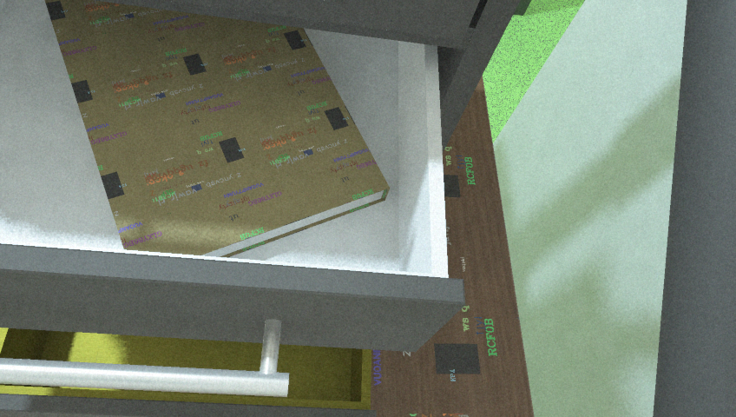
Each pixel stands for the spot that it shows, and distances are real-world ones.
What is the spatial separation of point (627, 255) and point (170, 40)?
822mm

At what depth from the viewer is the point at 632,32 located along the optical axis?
94.4cm

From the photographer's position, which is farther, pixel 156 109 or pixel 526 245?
pixel 526 245

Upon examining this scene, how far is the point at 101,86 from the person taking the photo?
1.151 ft

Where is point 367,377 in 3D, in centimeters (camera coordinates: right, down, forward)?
(0.0, 14.4, 46.5)

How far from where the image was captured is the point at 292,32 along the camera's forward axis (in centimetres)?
39.7

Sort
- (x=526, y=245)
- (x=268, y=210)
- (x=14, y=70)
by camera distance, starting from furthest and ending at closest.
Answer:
1. (x=526, y=245)
2. (x=14, y=70)
3. (x=268, y=210)

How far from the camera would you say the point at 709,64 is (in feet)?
0.660

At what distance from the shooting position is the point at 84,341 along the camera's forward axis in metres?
0.515

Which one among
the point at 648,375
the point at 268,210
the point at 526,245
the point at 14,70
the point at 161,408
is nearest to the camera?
the point at 268,210

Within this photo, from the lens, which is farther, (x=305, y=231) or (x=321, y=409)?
(x=321, y=409)

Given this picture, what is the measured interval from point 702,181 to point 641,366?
79.2cm

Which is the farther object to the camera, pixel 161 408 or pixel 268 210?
pixel 161 408

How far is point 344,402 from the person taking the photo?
0.453 meters

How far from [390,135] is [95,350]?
35.1cm

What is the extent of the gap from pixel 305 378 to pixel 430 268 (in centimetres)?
31.0

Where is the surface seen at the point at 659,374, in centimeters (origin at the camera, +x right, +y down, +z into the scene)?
(11.4, 6.5, 21.3)

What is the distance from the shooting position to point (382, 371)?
22.23 inches

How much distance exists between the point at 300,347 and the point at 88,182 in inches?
10.92

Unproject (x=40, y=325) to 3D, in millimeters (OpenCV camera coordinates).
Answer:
(-173, 62, 288)

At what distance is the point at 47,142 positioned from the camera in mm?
347

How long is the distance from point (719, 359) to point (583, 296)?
919mm

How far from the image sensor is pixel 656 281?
2.792 feet
